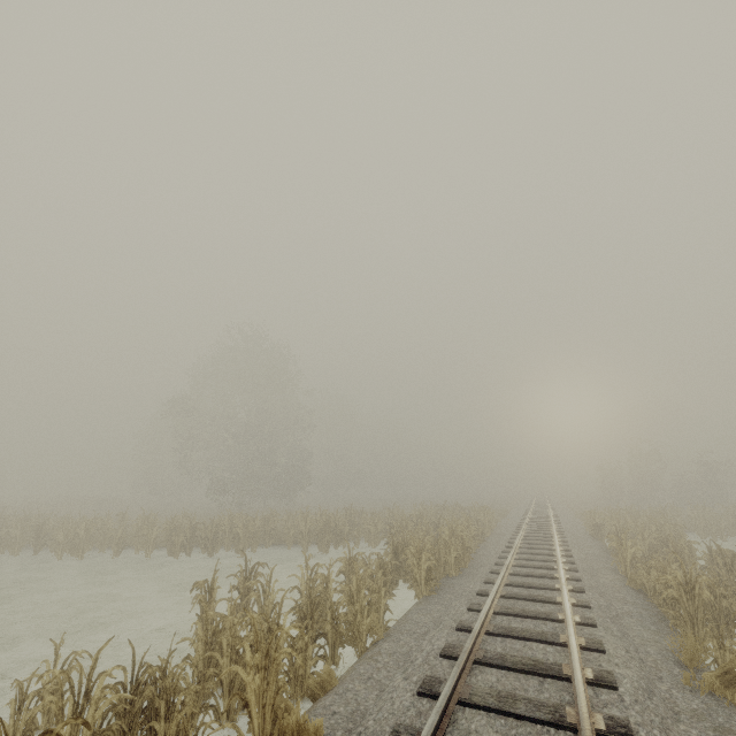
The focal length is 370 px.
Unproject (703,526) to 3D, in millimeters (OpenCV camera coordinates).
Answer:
(19571, 9232, 21484)

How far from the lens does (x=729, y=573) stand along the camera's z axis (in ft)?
33.6

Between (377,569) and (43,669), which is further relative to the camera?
(377,569)

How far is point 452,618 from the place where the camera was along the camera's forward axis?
7801 millimetres

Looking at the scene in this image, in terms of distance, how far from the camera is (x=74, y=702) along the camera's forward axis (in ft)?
13.9

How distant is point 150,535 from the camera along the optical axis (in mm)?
17797

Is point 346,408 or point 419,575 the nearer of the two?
point 419,575

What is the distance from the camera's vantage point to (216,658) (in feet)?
20.7

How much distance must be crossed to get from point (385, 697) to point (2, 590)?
15.8 metres

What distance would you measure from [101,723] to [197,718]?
1421 mm

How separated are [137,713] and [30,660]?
19.0ft

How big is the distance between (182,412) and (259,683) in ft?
110

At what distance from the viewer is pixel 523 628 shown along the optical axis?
23.1 ft

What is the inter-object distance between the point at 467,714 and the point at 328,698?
1.95 metres

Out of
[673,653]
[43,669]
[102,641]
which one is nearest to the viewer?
[673,653]

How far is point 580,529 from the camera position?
869 inches

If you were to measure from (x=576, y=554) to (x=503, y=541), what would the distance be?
3853 mm

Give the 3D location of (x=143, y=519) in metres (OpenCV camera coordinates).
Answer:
(-12.32, 8.29, 20.17)

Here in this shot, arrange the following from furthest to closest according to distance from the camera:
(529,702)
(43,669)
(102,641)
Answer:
(102,641), (43,669), (529,702)

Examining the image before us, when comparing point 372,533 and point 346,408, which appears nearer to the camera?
point 372,533
